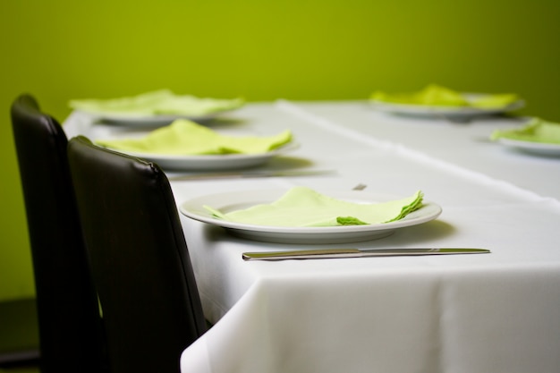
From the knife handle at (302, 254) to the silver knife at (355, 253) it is 5cm.
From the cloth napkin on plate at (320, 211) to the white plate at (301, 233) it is 14cm.
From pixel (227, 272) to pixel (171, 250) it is 6cm.
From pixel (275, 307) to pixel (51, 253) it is 70cm.
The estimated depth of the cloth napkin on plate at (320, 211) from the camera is 129cm.
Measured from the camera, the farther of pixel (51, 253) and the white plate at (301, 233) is pixel (51, 253).
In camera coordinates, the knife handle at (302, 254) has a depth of 113cm.
